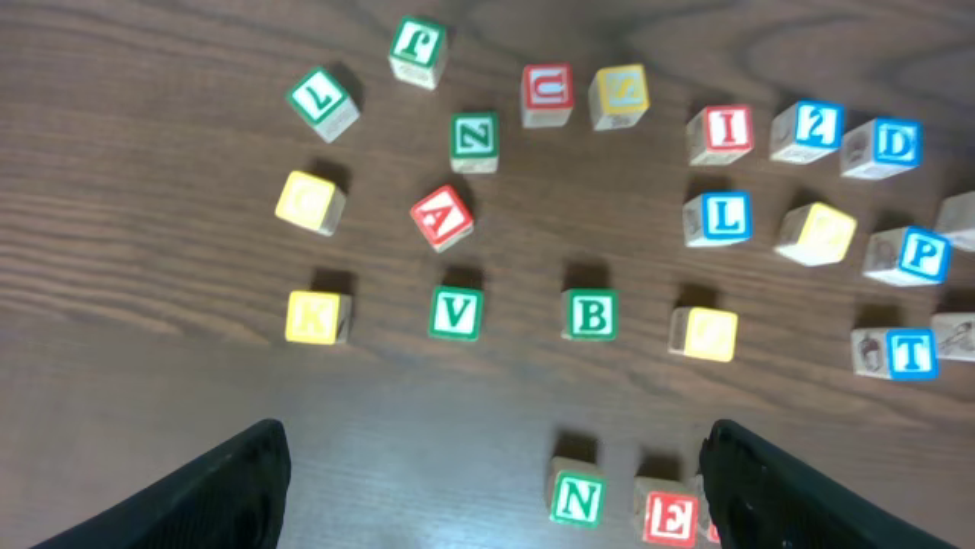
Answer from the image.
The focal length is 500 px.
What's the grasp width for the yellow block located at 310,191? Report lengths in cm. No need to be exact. 3
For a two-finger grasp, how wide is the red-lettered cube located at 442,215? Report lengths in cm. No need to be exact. 3
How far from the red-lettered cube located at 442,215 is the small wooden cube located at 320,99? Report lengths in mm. 107
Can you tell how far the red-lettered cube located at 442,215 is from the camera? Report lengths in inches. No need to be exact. 12
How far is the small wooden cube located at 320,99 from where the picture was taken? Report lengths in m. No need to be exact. 0.31
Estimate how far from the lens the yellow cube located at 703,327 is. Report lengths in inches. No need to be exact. 12
